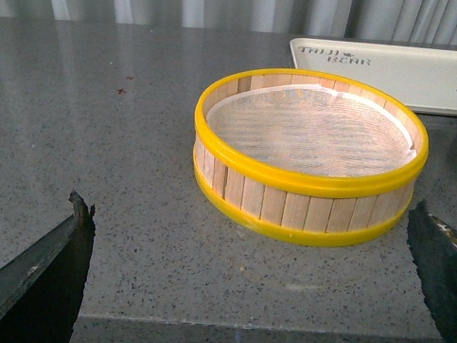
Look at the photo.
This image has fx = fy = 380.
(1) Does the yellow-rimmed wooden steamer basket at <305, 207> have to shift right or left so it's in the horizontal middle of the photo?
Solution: Left.
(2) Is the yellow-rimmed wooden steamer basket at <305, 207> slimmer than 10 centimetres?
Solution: No.
